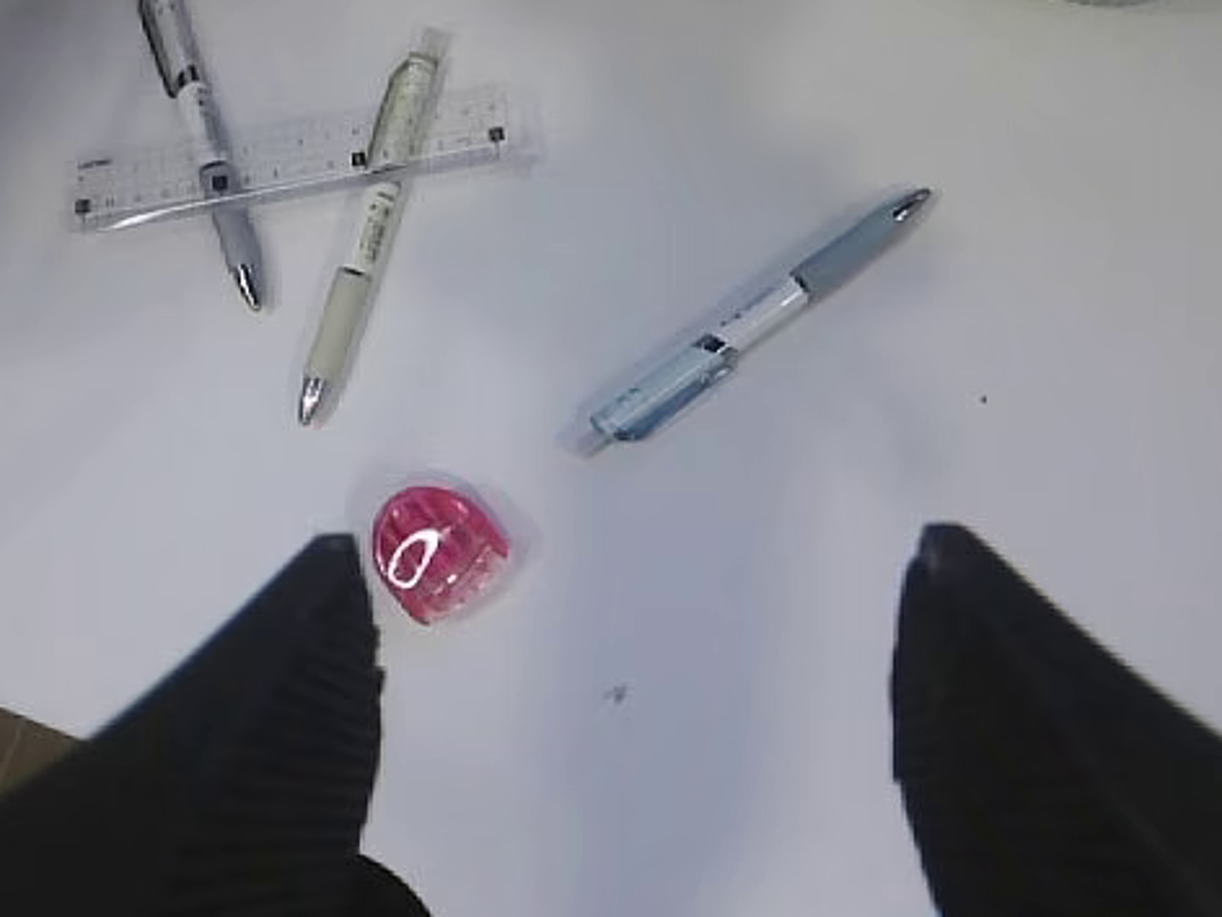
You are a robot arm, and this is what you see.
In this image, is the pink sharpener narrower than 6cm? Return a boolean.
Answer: True
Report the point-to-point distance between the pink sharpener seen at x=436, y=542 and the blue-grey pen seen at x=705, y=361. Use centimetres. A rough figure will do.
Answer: 10cm
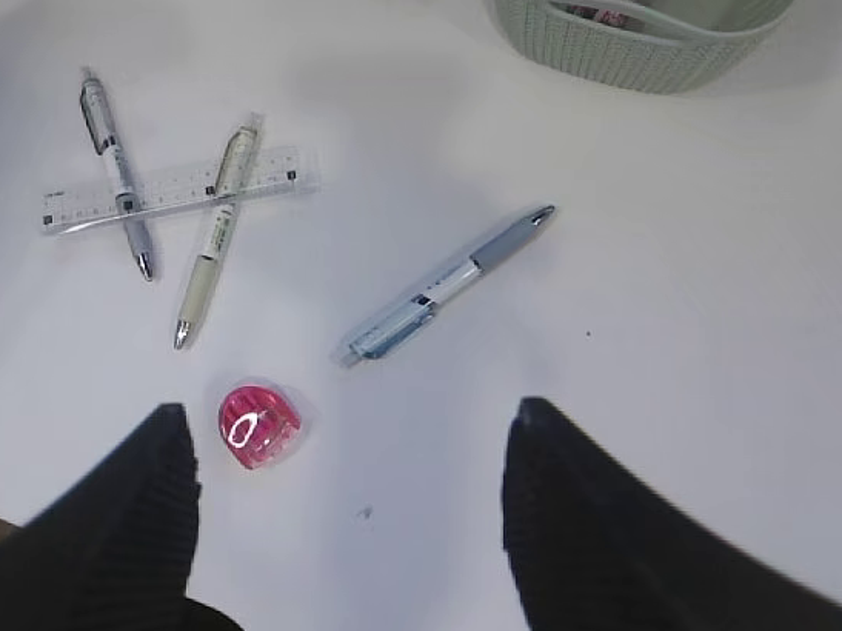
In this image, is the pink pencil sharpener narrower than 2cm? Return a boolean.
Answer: False
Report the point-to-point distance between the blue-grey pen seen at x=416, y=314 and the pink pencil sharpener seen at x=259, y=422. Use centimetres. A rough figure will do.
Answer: 10cm
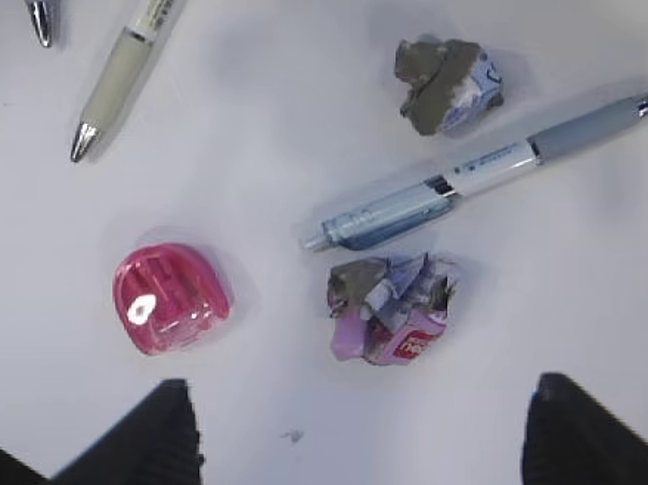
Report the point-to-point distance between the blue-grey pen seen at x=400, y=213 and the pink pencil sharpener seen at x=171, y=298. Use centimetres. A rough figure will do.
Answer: 9cm
